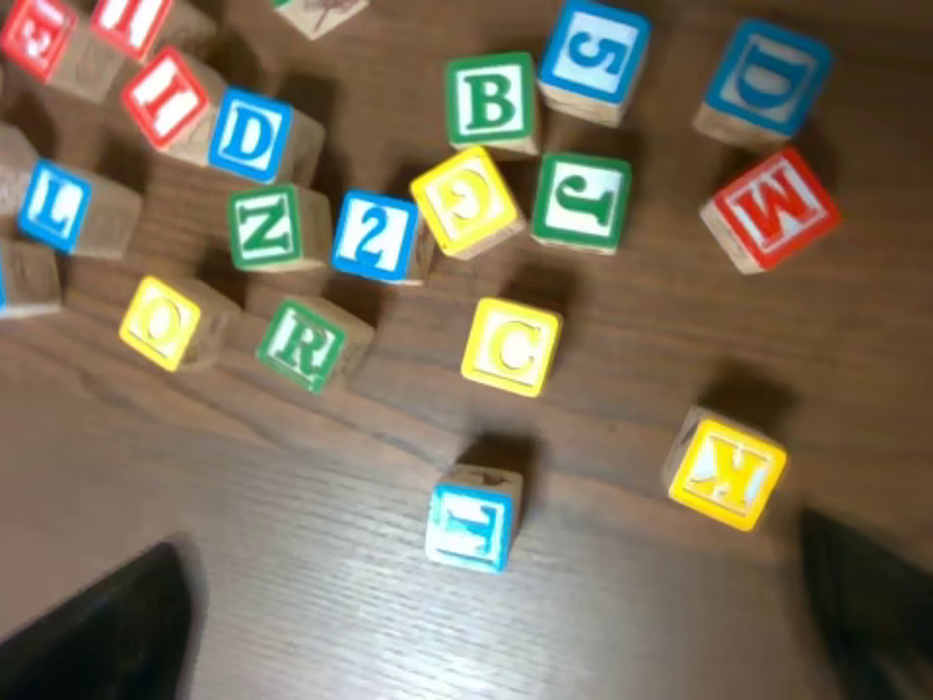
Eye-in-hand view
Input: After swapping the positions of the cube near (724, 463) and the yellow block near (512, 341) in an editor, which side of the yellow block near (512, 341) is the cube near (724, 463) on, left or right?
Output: left
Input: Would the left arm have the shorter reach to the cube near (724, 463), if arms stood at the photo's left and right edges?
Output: no
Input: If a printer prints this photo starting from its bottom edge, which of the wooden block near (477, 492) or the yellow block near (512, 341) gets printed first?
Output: the wooden block
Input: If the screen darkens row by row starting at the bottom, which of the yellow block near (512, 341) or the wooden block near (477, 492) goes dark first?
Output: the wooden block
